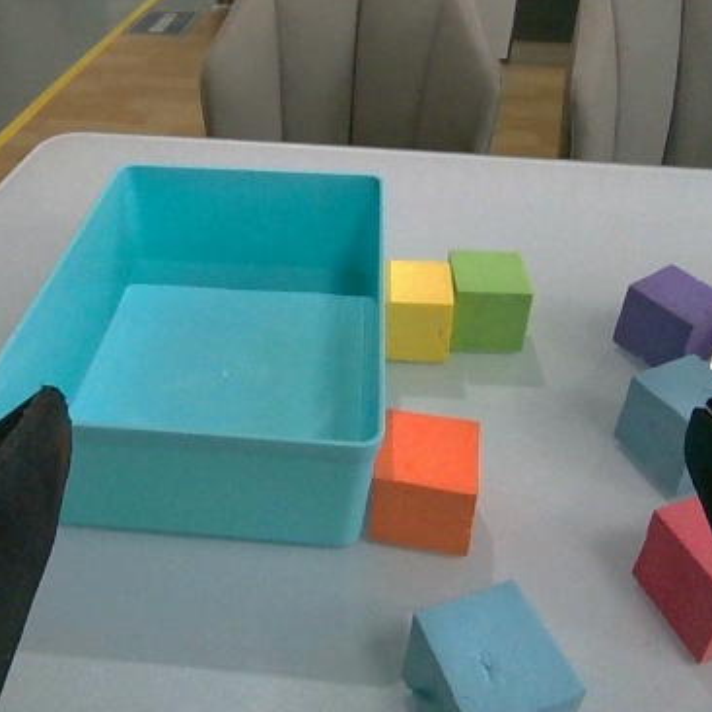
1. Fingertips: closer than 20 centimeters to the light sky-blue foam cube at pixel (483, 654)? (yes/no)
No
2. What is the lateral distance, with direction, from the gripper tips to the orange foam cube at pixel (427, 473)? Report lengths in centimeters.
Right 6.4 centimeters
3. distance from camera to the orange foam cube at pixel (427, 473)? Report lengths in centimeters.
Approximately 45.3 centimeters
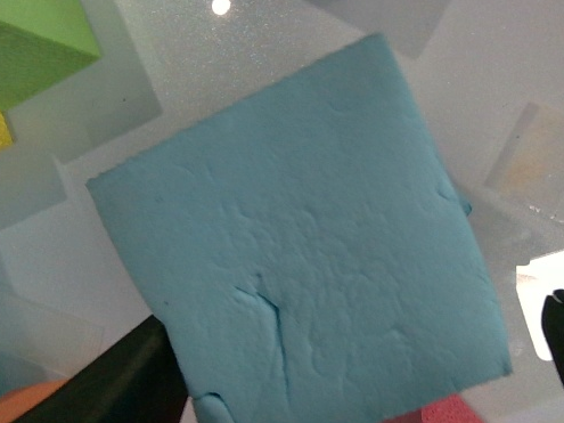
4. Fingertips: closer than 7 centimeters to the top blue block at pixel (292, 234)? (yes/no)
Yes
